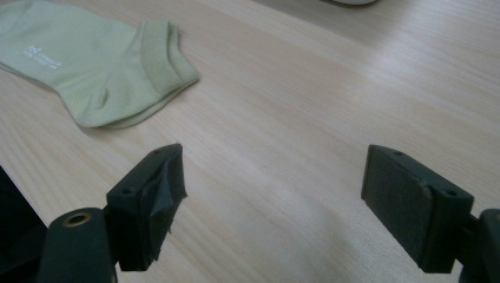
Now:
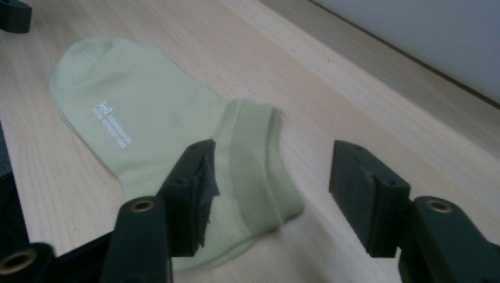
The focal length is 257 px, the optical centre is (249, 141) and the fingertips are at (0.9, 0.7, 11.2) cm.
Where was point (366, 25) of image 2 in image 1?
out of view
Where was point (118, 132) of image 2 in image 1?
[49, 61]
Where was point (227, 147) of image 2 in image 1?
[139, 53]
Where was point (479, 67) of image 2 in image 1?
out of view
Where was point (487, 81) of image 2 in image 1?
out of view
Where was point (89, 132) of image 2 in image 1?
[23, 66]
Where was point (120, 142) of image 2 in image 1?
[52, 66]
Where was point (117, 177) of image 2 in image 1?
[53, 90]
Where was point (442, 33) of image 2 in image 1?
out of view
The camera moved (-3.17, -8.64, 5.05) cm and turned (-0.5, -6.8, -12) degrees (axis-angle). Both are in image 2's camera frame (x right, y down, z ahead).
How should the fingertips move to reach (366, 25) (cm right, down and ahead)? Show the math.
Match in image 1: out of view, so can't triangulate
Depth ≈ 18.6 cm
Right of the camera = (x − centre x) × depth / focal length = (366 − 249) × 18.6 / 257 = 8.5 cm
Down from the camera = (y − centre y) × depth / focal length = (25 − 141) × 18.6 / 257 = -8.4 cm
From the fingertips = (right, down, depth) − fingertips = (8.5, -8.4, 18.6) − (0.9, 0.7, 11.2) = (7.6, -9.1, 7.4) cm
Between the fingers? no
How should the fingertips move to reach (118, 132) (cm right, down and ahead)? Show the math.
Match in image 1: (49, 61)
Lens distortion: small
Without the rotation = (49, 61) rotated by (0.5, 6.8, 12) degrees = (112, 31)
Shift in y = 31 − 132 = -101 px
Pixels from centre = 31 − 141 = -110 px
Depth = (focal length × move down − pixels from centre × move ahead) / shift = (257 × (-8.64) − (-110) × 5.05) / (-101) = (-2220.48 − (-555.5)) / (-101) = -1664.98 / (-101) = 16.5 cm
Right of the camera = (x − centre x) × depth / focal length = (118 − 249) × 16.5 / 257 = -8.4 cm
Down from the camera = (y − centre y) × depth / focal length = (132 − 141) × 16.5 / 257 = -0.6 cm
From the fingertips = (right, down, depth) − fingertips = (-8.4, -0.6, 16.5) − (0.9, 0.7, 11.2) = (-9.3, -1.3, 5.3) cm
Between the fingers? no
